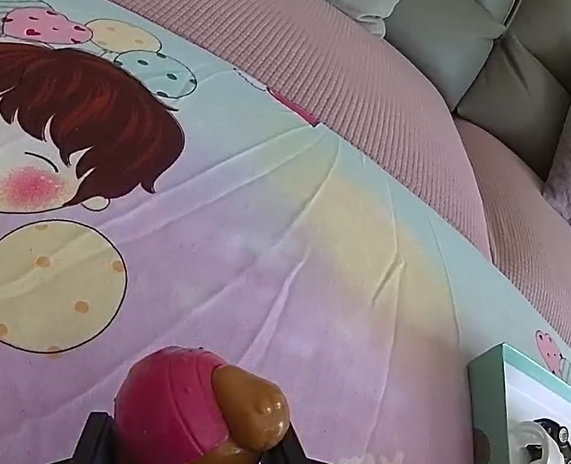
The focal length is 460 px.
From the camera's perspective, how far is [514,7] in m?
0.892

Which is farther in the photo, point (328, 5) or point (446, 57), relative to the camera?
point (446, 57)

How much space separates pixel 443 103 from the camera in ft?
2.637

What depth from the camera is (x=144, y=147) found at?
23.0 cm

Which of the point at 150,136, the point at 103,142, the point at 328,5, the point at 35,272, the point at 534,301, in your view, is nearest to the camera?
the point at 35,272

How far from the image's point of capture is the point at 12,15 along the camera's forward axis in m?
0.247

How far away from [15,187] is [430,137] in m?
0.481

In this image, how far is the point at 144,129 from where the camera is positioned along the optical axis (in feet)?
0.786

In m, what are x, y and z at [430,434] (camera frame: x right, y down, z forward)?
(0.086, 0.107, 0.227)

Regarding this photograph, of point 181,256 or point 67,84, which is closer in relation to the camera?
point 181,256

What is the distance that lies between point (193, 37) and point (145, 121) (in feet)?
0.581

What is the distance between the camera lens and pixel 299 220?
0.267 meters

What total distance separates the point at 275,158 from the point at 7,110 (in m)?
0.164

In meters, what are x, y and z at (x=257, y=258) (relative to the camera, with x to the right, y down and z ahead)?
(-0.014, 0.013, 0.228)

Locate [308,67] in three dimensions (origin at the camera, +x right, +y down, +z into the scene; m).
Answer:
(0.029, -0.172, 0.454)

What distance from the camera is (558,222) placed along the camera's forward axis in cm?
72.7

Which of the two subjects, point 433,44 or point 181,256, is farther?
point 433,44

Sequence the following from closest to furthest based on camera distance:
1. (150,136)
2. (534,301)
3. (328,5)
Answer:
1. (150,136)
2. (534,301)
3. (328,5)

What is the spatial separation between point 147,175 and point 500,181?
0.648 m

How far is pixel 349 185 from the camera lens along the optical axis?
12.81 inches

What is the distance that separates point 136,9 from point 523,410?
0.462 meters

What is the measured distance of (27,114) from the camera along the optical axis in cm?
20.0

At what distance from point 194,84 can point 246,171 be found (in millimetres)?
86
